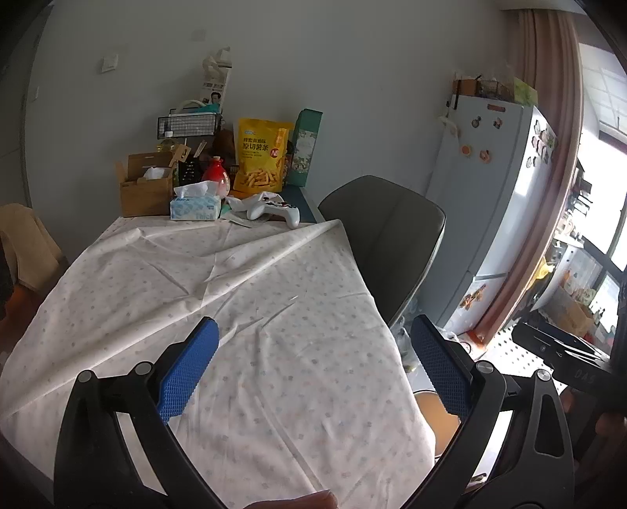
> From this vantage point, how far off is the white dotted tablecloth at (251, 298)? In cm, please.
about 41.4cm
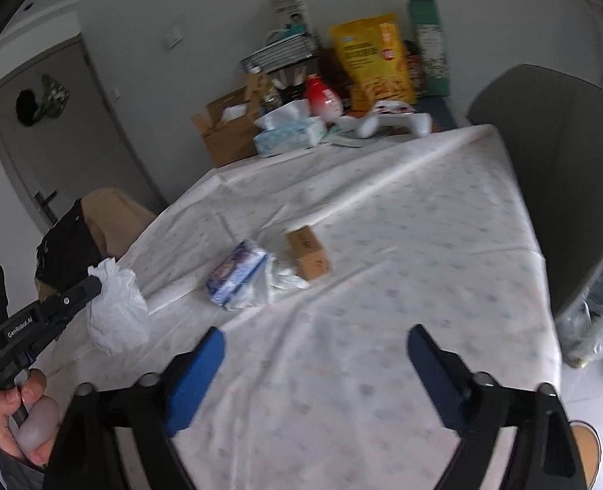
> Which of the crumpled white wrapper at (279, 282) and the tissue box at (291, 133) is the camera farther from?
the tissue box
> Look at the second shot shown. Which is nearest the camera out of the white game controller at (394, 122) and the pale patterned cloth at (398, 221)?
the pale patterned cloth
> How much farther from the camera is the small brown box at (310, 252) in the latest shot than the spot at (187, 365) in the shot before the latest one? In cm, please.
15.6cm
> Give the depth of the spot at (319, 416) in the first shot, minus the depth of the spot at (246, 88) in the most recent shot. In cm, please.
-26.8cm
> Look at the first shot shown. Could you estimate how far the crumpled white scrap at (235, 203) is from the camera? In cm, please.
about 70.9cm
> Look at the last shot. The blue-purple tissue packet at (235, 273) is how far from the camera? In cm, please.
about 24.9cm
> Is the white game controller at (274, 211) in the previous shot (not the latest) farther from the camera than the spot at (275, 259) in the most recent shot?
yes
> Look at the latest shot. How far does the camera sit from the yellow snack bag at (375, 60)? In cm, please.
about 54.0cm
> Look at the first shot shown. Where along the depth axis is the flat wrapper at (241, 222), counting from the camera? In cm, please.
about 64.0cm
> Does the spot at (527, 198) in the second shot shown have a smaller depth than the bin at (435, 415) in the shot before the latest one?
yes
